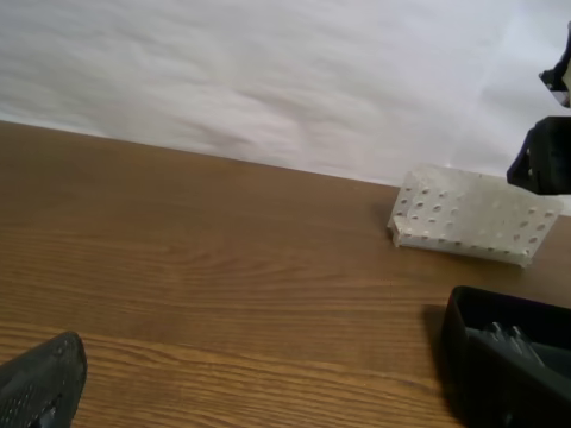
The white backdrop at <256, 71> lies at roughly 0.57 m from the camera.
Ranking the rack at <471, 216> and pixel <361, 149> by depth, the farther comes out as pixel <361, 149>.
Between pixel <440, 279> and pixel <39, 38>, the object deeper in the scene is pixel <39, 38>.
